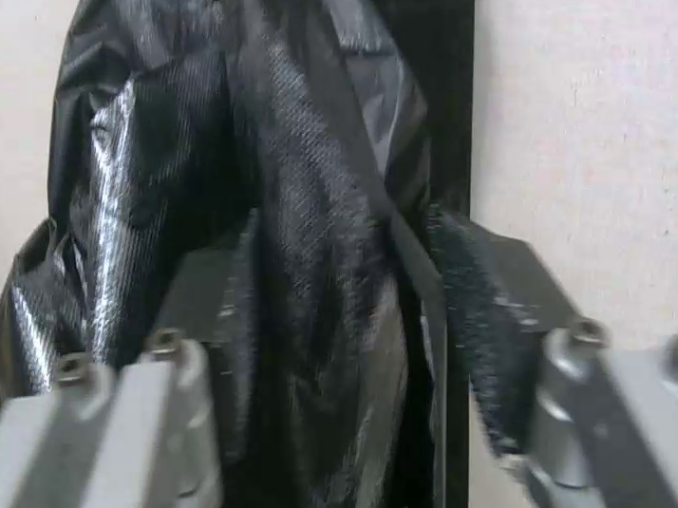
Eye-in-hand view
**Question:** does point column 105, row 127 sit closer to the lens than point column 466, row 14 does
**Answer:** Yes

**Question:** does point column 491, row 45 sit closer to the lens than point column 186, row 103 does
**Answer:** No

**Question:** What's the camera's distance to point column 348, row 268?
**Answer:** 124 mm

